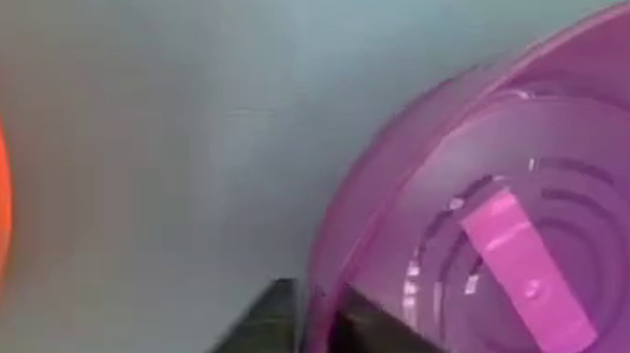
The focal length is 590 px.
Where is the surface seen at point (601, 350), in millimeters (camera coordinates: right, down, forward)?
(68, 42, 146)

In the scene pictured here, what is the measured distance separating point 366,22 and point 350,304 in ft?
0.23

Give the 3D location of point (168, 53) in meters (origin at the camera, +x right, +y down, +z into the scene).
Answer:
(-0.032, -0.026, 0.126)

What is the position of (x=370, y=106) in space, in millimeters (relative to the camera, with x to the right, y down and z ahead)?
(12, -16, 139)

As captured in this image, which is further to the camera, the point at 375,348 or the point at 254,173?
the point at 254,173

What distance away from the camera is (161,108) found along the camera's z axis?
0.13 m

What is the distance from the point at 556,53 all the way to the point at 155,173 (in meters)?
0.09

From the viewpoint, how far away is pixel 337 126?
13.8 centimetres

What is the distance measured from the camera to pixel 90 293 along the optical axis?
0.432ft

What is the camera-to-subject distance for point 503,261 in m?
0.13

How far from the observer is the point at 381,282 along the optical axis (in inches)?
5.13

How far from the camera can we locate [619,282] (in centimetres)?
14.3

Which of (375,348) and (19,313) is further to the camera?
(19,313)

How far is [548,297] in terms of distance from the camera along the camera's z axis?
0.14m

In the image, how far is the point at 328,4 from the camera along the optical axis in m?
0.13

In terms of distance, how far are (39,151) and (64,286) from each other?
3.2 centimetres

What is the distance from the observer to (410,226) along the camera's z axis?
12.9 cm

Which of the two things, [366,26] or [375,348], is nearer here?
[375,348]

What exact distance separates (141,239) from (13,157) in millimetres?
33

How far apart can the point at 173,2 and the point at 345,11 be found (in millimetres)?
37

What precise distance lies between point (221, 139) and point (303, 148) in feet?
0.06
